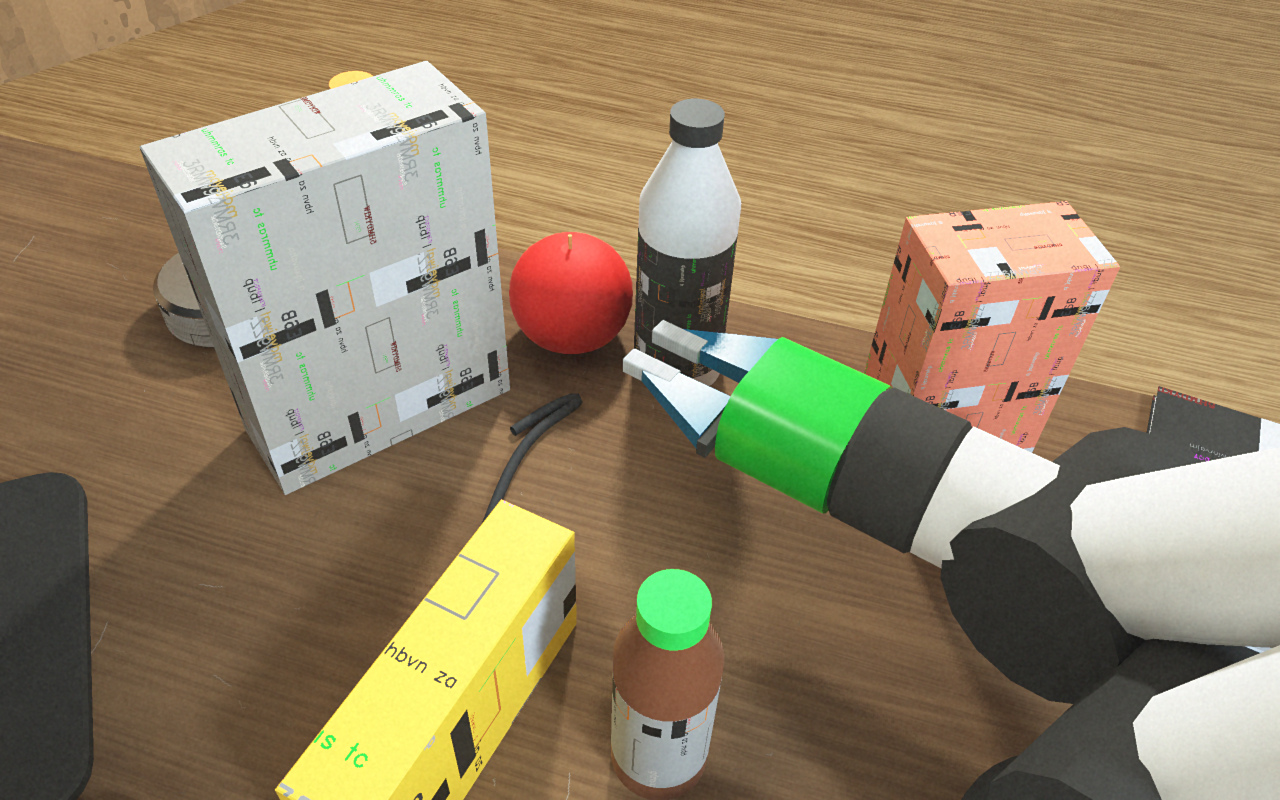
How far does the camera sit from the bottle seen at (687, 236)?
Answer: Approximately 58.6cm
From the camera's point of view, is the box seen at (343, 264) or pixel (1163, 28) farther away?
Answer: Pixel (1163, 28)
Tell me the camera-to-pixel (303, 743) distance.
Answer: Approximately 50.7cm
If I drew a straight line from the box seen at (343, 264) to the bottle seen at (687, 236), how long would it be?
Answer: Approximately 19.1cm
